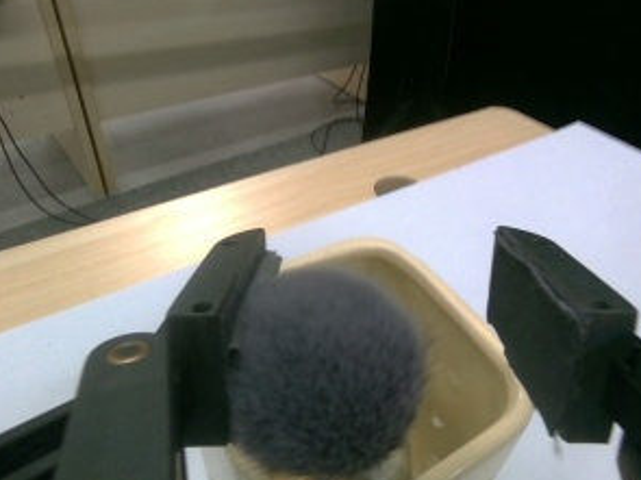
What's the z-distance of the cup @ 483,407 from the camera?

0.14 metres

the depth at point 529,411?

0.12 metres

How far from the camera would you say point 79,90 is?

1.21 metres

